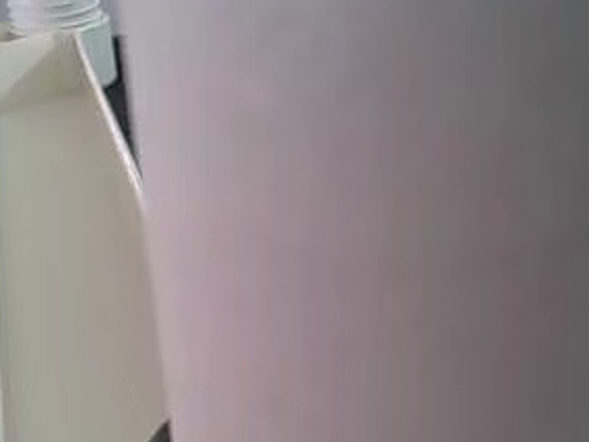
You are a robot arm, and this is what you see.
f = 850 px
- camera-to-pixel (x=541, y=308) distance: 0.045 meters
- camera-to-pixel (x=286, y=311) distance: 0.050 meters
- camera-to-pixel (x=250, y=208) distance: 0.050 meters
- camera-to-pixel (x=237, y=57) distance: 0.048 meters
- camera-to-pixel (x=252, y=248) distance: 0.051 meters
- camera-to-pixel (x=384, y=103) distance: 0.045 meters
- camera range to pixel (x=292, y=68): 0.047 meters
